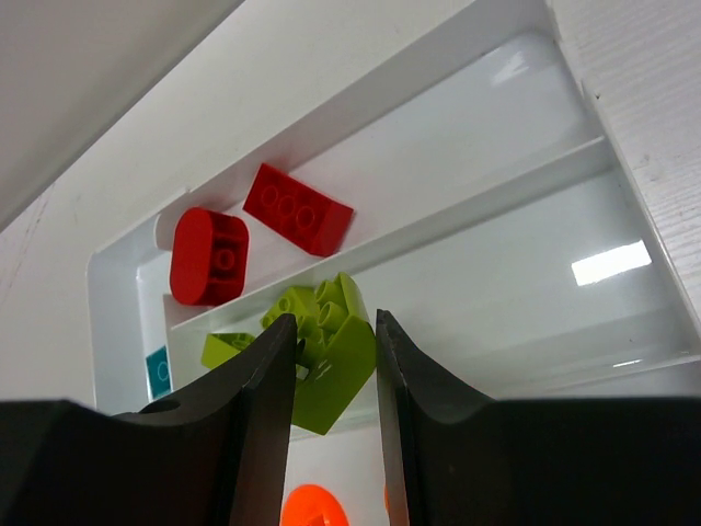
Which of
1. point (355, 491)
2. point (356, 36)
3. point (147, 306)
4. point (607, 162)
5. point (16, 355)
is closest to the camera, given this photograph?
point (607, 162)

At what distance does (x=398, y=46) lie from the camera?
0.248 m

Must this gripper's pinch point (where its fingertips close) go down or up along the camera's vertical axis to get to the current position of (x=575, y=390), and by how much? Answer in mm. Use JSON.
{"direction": "down", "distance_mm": 32}

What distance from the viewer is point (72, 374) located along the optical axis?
1.386 feet

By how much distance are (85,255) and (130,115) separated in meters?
0.147

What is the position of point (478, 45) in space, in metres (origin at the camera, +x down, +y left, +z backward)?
(-0.106, -0.061, -0.207)

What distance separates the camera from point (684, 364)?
0.519 feet

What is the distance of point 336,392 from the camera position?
0.144 m

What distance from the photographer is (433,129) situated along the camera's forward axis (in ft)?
0.742

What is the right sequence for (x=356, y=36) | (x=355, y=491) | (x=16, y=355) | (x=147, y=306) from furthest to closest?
(x=16, y=355) → (x=147, y=306) → (x=356, y=36) → (x=355, y=491)

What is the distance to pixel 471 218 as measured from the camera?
203 millimetres

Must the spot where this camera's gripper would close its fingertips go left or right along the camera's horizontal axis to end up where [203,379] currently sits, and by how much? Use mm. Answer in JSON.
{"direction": "left", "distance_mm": 26}

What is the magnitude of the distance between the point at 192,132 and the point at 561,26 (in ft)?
0.901

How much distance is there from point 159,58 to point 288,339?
14.11 inches

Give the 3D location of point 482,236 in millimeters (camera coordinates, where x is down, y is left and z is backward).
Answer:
(-14, -62, -205)

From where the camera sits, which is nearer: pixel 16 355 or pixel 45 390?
pixel 45 390

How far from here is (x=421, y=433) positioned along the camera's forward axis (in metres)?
0.042

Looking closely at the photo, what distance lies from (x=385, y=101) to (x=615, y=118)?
0.110 meters

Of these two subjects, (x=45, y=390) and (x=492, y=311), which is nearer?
(x=492, y=311)

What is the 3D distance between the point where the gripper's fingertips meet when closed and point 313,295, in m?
0.100

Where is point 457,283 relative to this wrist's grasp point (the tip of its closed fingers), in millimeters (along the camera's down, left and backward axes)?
(-11, -56, -61)

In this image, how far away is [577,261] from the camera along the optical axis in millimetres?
182

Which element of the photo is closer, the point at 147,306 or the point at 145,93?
the point at 147,306

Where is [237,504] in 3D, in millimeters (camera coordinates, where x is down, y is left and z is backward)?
(37, 18, -67)

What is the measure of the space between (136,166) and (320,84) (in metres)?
0.215

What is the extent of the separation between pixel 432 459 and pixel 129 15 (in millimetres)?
398

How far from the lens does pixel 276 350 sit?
0.351 ft
